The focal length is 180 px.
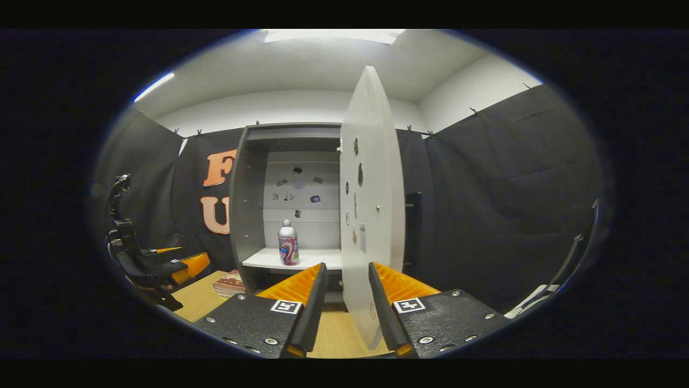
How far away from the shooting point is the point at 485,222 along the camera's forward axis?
2.257 feet

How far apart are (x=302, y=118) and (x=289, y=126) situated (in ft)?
3.977

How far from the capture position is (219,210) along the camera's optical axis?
2.350ft

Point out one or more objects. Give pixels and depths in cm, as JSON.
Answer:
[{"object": "door", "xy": [372, 215], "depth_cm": 16.8}, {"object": "bottle", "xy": [288, 243], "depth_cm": 44.1}]

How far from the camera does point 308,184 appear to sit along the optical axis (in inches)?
26.34

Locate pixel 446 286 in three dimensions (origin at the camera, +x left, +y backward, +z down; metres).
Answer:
(-0.660, -0.826, 0.653)

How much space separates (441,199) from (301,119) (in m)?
1.472

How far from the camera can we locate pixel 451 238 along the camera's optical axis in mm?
889

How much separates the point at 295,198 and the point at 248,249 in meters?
0.287

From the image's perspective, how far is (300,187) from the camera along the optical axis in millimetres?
662

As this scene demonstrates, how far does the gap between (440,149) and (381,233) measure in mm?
1180

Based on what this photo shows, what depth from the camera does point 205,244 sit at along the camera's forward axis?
26.37 inches

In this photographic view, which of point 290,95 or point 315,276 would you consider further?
point 290,95

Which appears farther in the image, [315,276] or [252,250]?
[252,250]

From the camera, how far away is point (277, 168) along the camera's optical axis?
0.654m

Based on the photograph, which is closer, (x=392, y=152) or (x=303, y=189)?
(x=392, y=152)

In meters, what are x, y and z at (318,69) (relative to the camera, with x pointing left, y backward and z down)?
(0.267, -1.244, -1.480)

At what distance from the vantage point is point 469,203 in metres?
0.808
